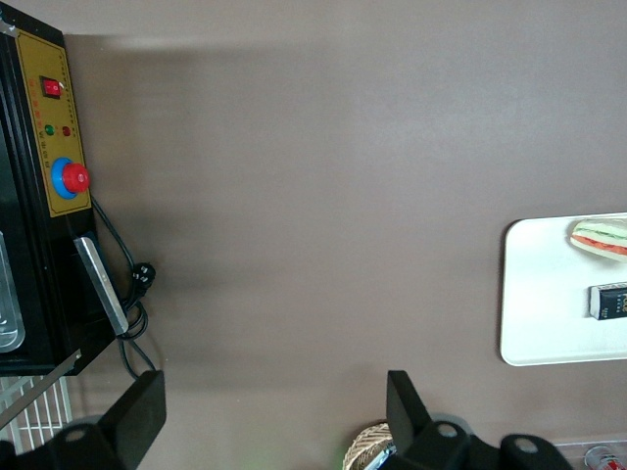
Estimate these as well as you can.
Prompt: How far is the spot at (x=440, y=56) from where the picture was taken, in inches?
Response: Depth: 21.2 inches.

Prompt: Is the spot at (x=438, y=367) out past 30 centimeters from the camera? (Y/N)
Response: Y

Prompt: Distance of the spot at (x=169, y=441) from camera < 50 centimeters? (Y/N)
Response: N

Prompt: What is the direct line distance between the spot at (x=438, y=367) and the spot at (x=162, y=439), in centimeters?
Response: Approximately 52.2 centimeters.

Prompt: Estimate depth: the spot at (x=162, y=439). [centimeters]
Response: Maybe 70.2 centimeters.

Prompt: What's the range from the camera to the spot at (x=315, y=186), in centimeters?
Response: 57.9 centimeters from the camera.

